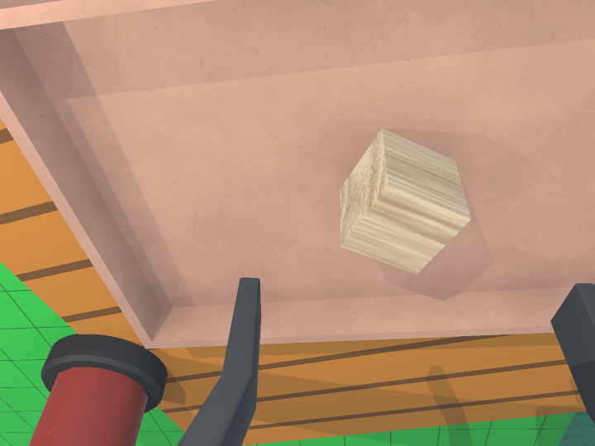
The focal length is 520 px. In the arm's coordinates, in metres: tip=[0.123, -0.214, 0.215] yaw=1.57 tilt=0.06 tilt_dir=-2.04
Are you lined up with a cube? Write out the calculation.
Cube: at (402, 203)
Spot straight below the gripper: (383, 84)
Error right in the image ≈ 0.010 m
Error up in the image ≈ -0.031 m
Image right, in the arm's axes = (cos(yaw), sin(yaw)) = (cos(1.57), sin(1.57)) = (0.001, 1.000)
Image up, in the arm's axes = (-sin(yaw), cos(yaw)) = (-1.000, 0.001)
Move = error right · image right + error up · image up = 0.010 · (0.001, 1.000) + (-0.031) · (-1.000, 0.001) = (0.031, 0.010) m
Target = tip + move = (0.123, -0.214) + (0.031, 0.010) = (0.154, -0.204) m
Distance to move = √(0.031² + 0.010²) = 0.033 m
Lined up (within 0.02 m)? 0.033 ≥ 0.02, so no
